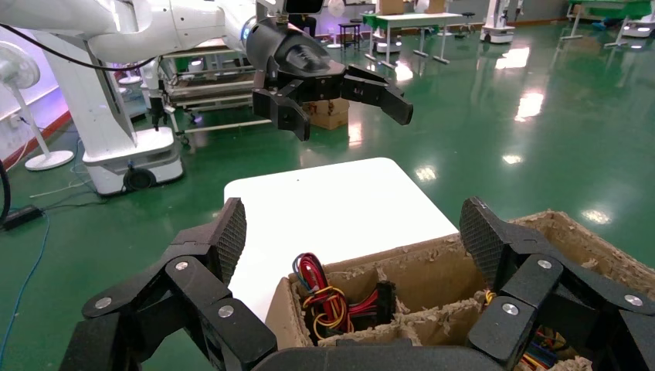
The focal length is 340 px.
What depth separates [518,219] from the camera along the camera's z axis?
44.9 centimetres

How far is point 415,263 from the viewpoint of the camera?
42.5 centimetres

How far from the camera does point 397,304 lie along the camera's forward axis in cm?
36.2

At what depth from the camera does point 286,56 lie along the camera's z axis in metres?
0.377

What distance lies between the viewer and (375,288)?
0.388 metres

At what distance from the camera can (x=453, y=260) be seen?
0.442 m

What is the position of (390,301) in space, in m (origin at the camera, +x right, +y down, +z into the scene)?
(0.066, 0.122, 0.365)

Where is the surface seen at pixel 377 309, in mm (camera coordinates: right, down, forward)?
(53, 133, 373)

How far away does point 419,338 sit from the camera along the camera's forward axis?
0.360 meters

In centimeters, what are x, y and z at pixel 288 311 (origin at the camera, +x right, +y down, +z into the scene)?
(-4.3, 12.6, 34.8)

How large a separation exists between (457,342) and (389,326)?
104 mm

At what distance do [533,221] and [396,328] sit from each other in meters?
0.250

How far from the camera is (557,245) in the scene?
0.443 meters

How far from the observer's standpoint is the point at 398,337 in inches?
13.54
